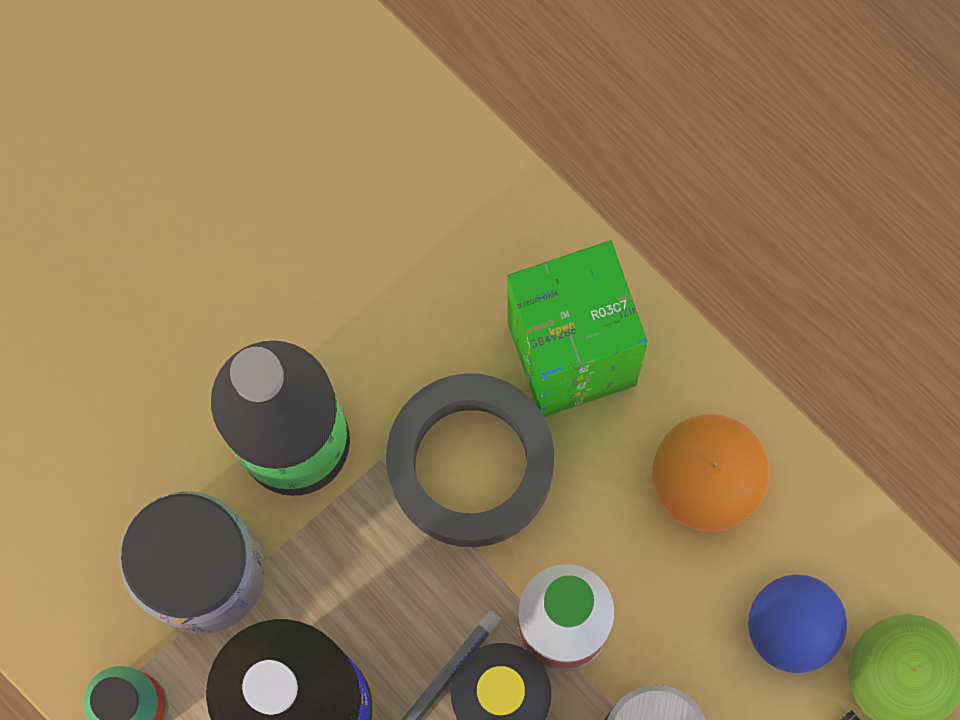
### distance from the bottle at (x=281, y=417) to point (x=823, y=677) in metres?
0.44 meters.

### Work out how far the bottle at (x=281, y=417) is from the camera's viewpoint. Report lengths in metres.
1.76 meters.

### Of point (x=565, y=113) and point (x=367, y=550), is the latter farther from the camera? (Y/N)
N.

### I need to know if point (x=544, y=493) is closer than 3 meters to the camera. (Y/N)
Y.

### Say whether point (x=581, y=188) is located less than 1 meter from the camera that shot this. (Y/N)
N.

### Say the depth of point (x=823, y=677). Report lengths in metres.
1.96 meters.

